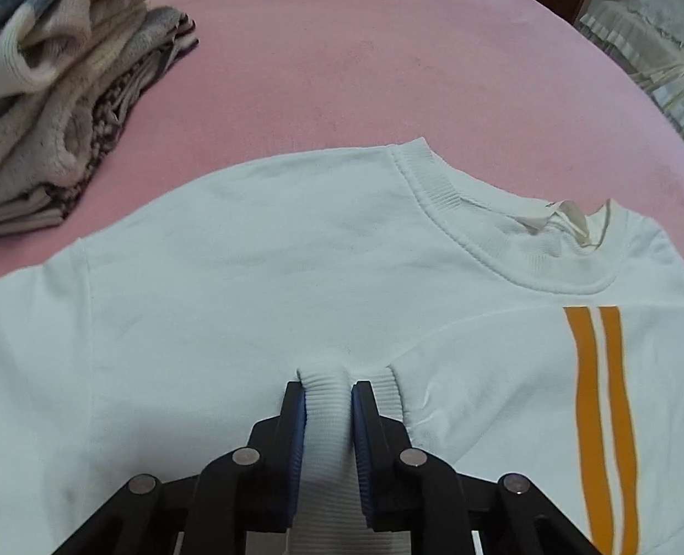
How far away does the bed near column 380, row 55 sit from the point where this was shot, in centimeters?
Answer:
22 cm
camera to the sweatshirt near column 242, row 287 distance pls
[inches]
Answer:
5 in
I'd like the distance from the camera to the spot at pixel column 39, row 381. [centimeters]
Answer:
12 cm
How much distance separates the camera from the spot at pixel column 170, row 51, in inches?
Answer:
8 in
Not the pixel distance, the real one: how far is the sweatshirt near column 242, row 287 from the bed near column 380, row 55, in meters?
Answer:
0.20 m
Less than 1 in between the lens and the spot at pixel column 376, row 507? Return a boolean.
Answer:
false
